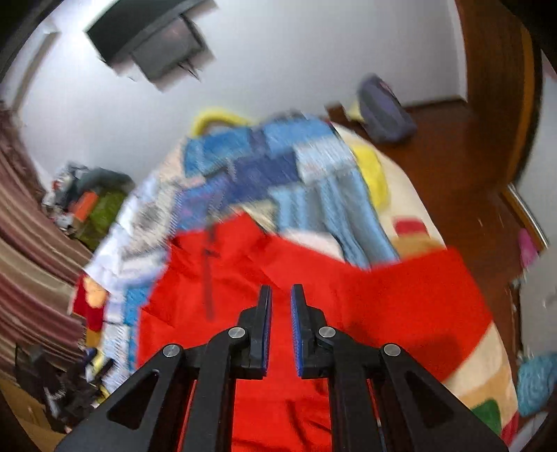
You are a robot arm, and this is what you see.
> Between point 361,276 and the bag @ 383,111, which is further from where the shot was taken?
The bag @ 383,111 is the more distant one.
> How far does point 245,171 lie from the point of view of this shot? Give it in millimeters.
Maybe 535 millimeters.
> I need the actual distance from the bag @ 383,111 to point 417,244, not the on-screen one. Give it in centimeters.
Best guess: 117.8 centimeters.
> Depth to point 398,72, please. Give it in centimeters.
About 105.2 centimeters.
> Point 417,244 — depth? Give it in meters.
0.292 meters or so.
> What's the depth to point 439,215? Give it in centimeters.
It's 80.9 centimeters away.
